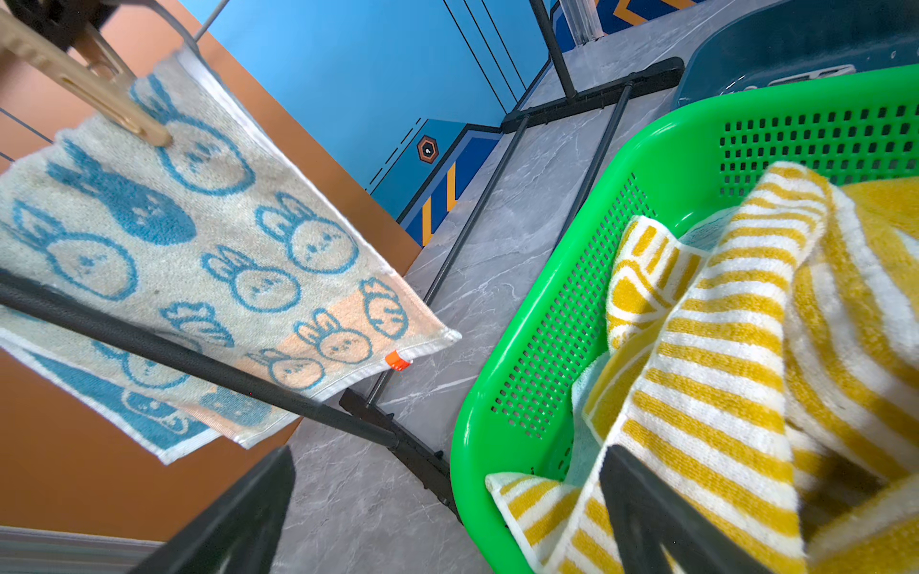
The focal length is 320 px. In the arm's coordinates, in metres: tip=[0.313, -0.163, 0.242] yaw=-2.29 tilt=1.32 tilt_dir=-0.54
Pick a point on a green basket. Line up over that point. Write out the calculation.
Green basket: pixel (524, 393)
Where the gripper would land: (588, 532)
Gap right in the picture ≈ -0.039 m
Gap up in the picture ≈ 0.102 m
Picture right, in the arm's axes = (cos(yaw), sin(yaw)) = (cos(-2.29), sin(-2.29)) = (-0.659, -0.752)
Picture up, in the arm's axes = (-sin(yaw), cos(yaw)) = (0.752, -0.659)
Move = gap right × picture right + gap up × picture up = -0.039 × (-0.659, -0.752) + 0.102 × (0.752, -0.659) = (0.102, -0.038) m
New position = tip + move = (0.313, -0.163) + (0.102, -0.038) = (0.415, -0.201) m
Distance to move = √(0.102² + (-0.038)²) = 0.109 m
Lined up already (within 0.02 m)? 0.109 ≥ 0.02, so no
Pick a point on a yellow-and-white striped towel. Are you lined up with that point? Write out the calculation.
Yellow-and-white striped towel: pixel (796, 307)
Where the gripper would land: (588, 532)
Gap right in the picture ≈ 0.130 m
Gap up in the picture ≈ 0.073 m
Picture right, in the arm's axes = (cos(yaw), sin(yaw)) = (cos(-2.29), sin(-2.29)) = (-0.659, -0.752)
Picture up, in the arm's axes = (-sin(yaw), cos(yaw)) = (0.752, -0.659)
Move = gap right × picture right + gap up × picture up = 0.130 × (-0.659, -0.752) + 0.073 × (0.752, -0.659) = (-0.031, -0.146) m
New position = tip + move = (0.313, -0.163) + (-0.031, -0.146) = (0.282, -0.309) m
Distance to move = √((-0.031)² + (-0.146)²) = 0.149 m
Lined up (within 0.02 m)? 0.149 ≥ 0.02, so no
